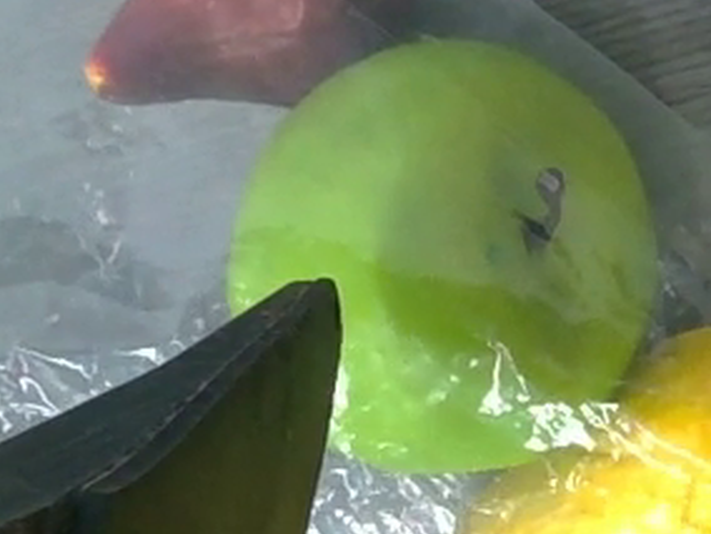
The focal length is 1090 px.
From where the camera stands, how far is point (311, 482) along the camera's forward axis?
145 millimetres

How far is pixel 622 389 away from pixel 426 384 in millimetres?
34

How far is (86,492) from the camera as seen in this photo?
8.5cm

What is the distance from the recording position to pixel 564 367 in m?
0.182

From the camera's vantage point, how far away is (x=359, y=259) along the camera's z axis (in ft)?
0.587

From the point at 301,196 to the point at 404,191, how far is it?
0.018m

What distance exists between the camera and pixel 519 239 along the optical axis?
0.592 feet

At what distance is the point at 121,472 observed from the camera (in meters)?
0.091

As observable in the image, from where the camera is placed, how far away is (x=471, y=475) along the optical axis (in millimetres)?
198

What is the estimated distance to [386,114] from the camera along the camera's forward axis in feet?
0.604

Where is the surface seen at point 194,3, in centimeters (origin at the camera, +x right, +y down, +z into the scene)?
(-3.0, -5.1, 21.8)

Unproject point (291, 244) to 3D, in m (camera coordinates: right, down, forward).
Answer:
(-0.010, -0.004, 0.187)

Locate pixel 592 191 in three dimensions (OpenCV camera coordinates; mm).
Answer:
(41, -13, 185)

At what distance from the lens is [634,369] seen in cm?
18.4
